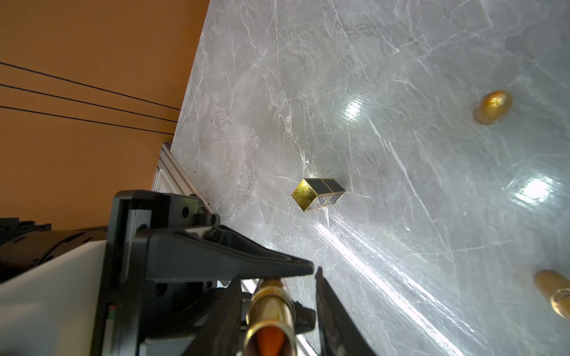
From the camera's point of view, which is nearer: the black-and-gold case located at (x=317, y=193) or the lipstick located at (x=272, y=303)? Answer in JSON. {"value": "lipstick"}
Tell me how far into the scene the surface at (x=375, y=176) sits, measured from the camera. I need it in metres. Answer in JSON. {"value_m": 0.226}
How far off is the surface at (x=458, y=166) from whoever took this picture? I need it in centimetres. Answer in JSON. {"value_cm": 18.3}
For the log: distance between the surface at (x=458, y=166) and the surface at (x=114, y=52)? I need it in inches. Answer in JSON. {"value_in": 23.4}
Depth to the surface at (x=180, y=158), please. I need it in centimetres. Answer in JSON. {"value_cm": 51.4}
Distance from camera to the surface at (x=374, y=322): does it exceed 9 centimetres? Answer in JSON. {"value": true}
